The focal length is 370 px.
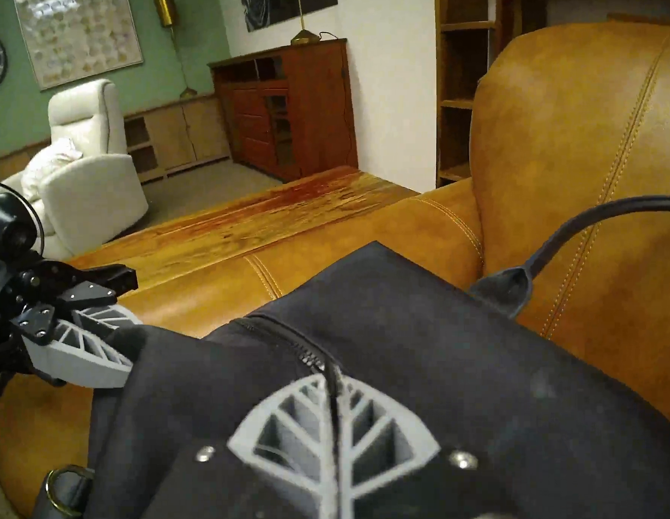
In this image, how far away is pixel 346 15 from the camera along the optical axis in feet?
7.129

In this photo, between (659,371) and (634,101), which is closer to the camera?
(659,371)

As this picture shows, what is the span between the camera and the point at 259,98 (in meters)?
2.655

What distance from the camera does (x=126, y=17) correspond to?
330.2 cm

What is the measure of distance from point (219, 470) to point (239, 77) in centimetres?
365.2

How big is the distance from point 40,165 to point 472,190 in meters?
2.165

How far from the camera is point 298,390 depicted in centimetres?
9.6

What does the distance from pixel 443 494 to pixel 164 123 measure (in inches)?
157.29

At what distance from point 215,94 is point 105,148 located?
1609mm

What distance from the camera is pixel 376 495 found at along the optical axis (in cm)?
6.1

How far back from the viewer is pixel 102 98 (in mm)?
2218

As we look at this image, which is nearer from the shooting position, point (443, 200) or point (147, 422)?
point (147, 422)

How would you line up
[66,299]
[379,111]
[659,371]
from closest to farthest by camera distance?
1. [66,299]
2. [659,371]
3. [379,111]

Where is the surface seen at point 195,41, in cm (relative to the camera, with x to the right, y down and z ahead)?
(-146.7, -233.0, 371.3)

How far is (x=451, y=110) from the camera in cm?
152.0

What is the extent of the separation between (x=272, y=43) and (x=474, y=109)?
10.023 feet

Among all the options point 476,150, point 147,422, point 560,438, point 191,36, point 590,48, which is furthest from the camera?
point 191,36

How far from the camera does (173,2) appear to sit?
131.71 inches

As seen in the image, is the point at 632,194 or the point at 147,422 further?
the point at 632,194

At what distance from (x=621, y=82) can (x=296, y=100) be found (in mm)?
2133

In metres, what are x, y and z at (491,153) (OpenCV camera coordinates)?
(0.214, -0.146, 0.494)

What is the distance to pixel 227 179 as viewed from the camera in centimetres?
317.8

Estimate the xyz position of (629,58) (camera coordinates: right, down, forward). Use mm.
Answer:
(318, -221, 341)
